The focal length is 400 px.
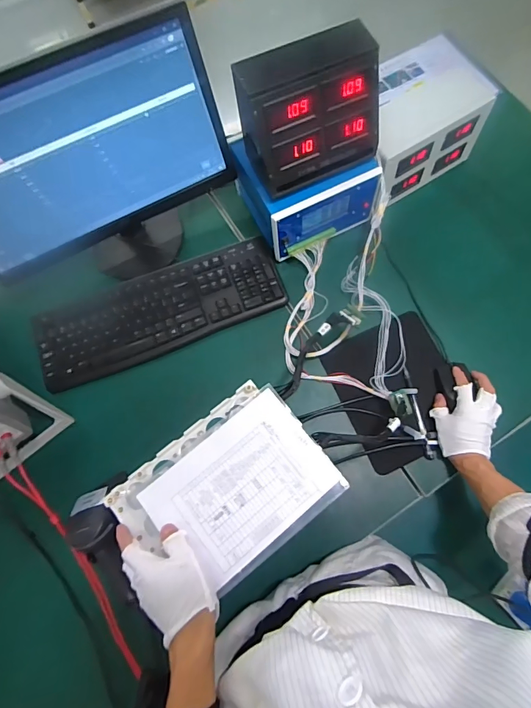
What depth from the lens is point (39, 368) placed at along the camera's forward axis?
75.2 centimetres

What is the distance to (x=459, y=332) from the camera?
0.805 meters

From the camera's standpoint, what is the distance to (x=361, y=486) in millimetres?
653

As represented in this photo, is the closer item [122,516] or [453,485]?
[122,516]

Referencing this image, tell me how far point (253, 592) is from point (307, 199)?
620mm

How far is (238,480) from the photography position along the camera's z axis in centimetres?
51.8

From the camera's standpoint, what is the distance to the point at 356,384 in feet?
2.222

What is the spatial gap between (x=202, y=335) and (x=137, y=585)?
15.64 inches

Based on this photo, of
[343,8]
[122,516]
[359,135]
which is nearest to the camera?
[122,516]

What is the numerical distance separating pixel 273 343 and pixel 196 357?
0.143m

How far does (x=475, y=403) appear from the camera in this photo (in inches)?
24.02

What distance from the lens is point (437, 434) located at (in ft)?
2.086

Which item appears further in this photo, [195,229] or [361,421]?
[195,229]

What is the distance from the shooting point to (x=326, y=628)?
1.291 feet

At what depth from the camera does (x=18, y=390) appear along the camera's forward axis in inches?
25.11

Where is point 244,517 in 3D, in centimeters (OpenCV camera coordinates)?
(-2.1, 20.2, 50.6)

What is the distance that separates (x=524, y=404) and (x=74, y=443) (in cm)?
82.7

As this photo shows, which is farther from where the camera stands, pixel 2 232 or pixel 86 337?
pixel 86 337

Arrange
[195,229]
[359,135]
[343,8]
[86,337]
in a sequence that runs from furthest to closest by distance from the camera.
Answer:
[343,8], [195,229], [86,337], [359,135]

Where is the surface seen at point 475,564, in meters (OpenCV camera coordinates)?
(0.364, 0.362, 0.658)

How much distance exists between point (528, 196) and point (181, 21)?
673 millimetres

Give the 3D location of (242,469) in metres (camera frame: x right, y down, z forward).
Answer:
(-0.024, 0.147, 0.521)

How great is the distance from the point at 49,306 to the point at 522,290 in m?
0.899
